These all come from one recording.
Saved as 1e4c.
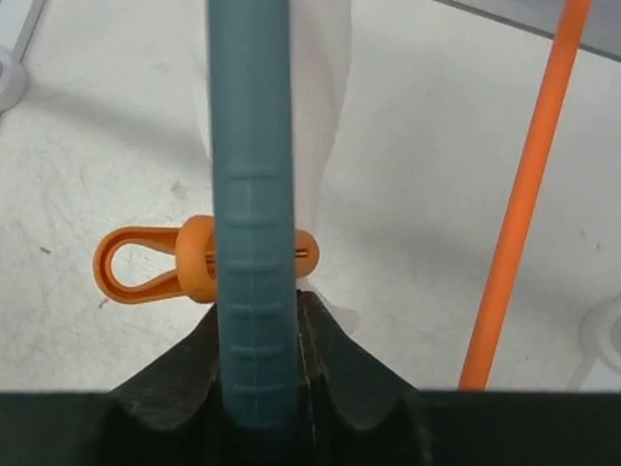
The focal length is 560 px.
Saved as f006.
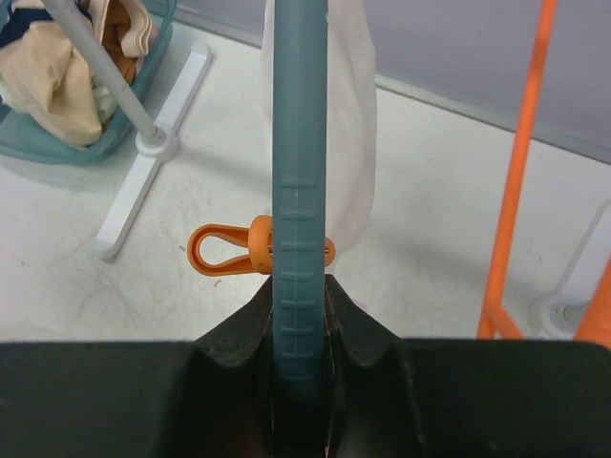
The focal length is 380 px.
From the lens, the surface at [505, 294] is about 18.9 inches away.
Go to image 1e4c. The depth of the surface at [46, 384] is 18.1 inches.
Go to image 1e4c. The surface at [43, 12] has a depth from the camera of 20.4 inches.
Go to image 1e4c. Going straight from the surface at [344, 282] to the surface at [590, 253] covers 8.3 inches.
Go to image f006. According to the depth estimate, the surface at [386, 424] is 1.6 inches from the camera.
